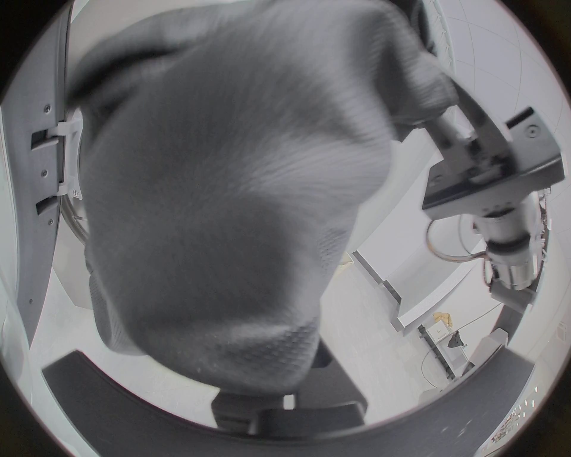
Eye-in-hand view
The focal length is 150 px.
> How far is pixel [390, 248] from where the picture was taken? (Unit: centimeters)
203cm or so.
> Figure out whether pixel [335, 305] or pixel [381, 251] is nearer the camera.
Pixel [335, 305] is nearer.
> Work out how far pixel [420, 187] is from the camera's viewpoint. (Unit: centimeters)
Roughly 178cm.
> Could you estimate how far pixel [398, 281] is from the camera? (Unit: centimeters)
Depth: 199cm.
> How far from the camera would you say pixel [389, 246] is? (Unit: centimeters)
Roughly 204cm.
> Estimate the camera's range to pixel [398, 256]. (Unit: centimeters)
I'd estimate 196cm.
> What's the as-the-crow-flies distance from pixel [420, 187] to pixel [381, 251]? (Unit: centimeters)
114cm
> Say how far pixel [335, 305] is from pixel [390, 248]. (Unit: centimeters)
I'd say 160cm.
